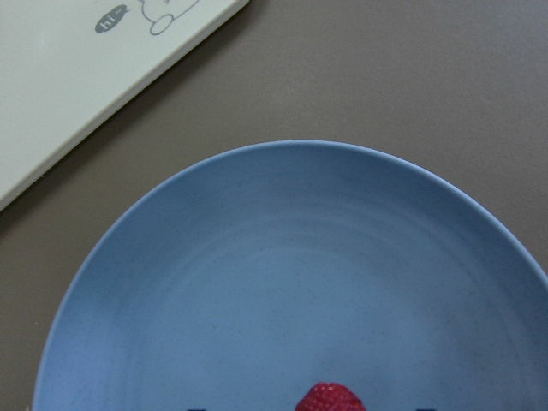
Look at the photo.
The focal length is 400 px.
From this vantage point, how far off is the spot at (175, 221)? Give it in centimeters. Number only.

19.3

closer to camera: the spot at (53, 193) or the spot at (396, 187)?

spot at (396, 187)

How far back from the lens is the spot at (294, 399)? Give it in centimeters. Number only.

17.3

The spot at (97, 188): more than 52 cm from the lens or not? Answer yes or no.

No

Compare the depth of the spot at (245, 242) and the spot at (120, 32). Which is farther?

spot at (120, 32)

